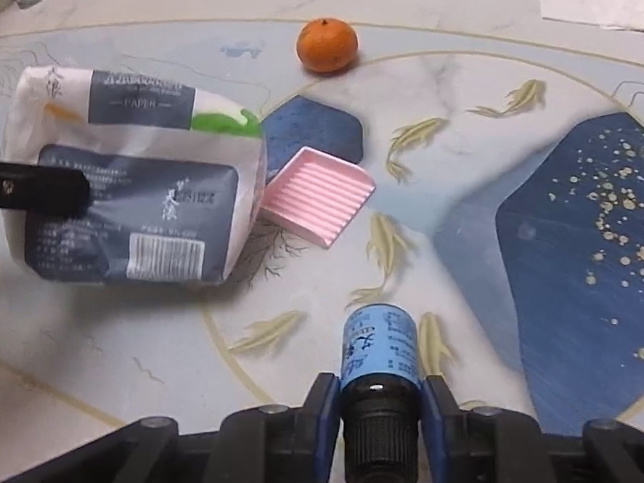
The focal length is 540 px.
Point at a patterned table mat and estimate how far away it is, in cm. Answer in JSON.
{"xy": [597, 229], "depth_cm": 23.7}
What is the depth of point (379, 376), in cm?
13.3
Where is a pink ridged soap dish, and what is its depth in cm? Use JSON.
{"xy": [318, 195], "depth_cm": 25.8}
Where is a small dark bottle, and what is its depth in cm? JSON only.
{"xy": [380, 382], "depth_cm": 13.1}
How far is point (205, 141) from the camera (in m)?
0.20
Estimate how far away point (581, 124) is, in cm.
27.7
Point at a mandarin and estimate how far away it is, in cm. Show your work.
Position in the image: (327, 46)
Endpoints: (295, 46), (359, 46)
Span in pixels = 359 - 295 = 64 px
Actual span ≈ 3.8 cm
Distance from the camera = focal length · actual span / span in pixels = 540 · 3.8 / 64 = 32.1 cm
